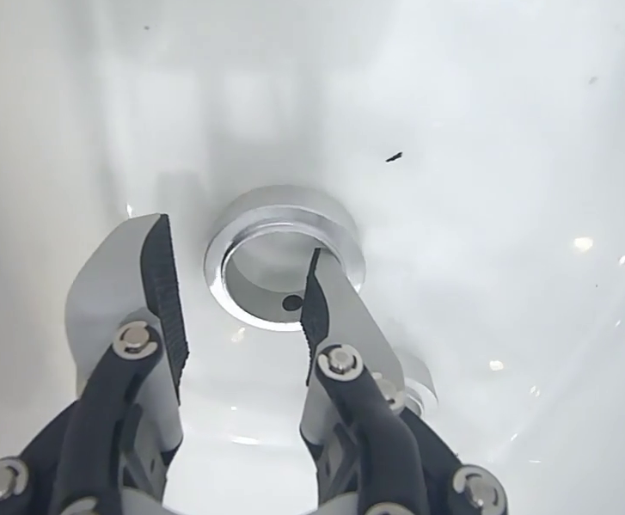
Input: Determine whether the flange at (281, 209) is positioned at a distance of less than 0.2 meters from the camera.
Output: Yes
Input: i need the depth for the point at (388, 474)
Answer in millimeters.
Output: 71
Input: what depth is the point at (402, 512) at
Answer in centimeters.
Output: 6.4
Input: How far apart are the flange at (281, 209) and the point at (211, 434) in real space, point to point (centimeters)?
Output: 13.9
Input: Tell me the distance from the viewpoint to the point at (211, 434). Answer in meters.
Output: 0.202
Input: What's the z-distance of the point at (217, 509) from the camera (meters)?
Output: 0.250
